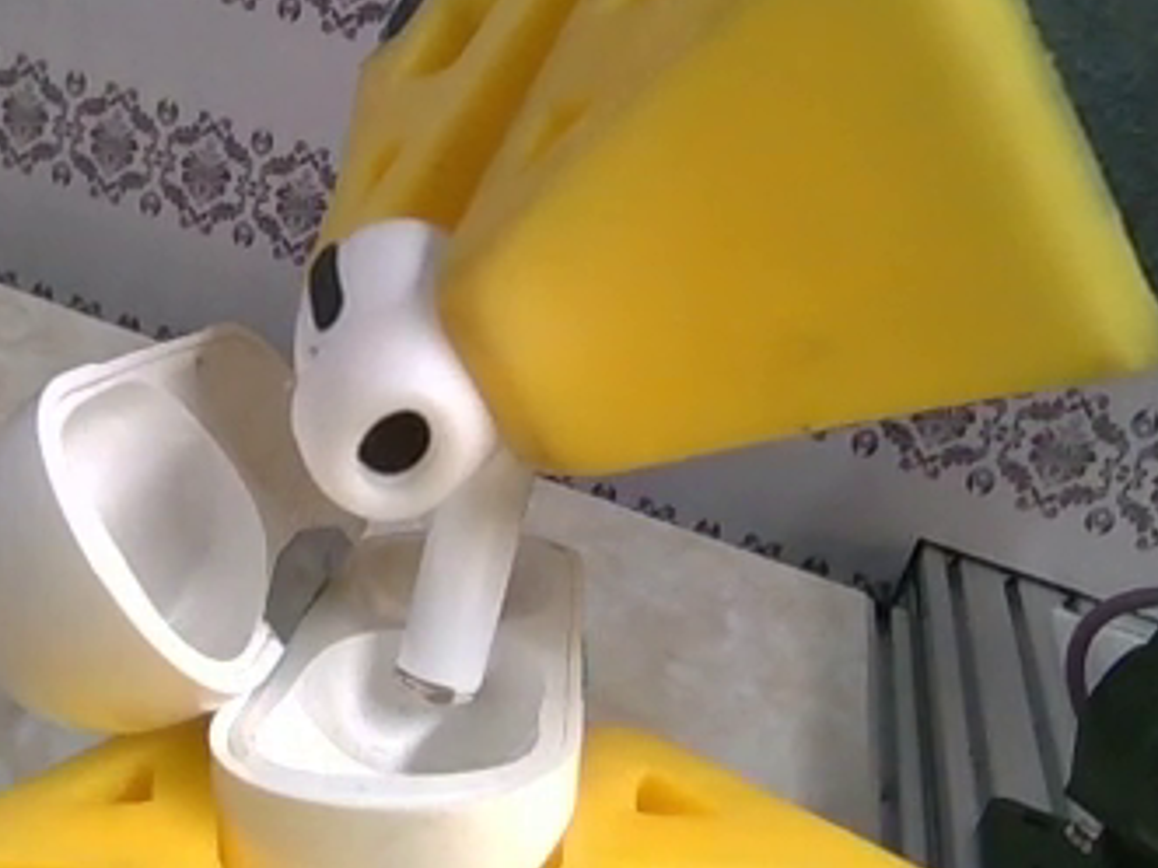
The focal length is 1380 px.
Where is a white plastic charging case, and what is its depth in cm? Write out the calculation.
Location: (92, 624)
Endpoints: (68, 372), (219, 704)
Apparent span = √((219 − 68)² + (704 − 372)²) = 365 px
Physical span ≈ 2.1 cm
Depth = focal length × physical span / apparent span = 1380 × 2.1 / 365 = 7.9 cm
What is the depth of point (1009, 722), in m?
0.584
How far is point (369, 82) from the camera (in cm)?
11.8
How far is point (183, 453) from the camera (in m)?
0.094
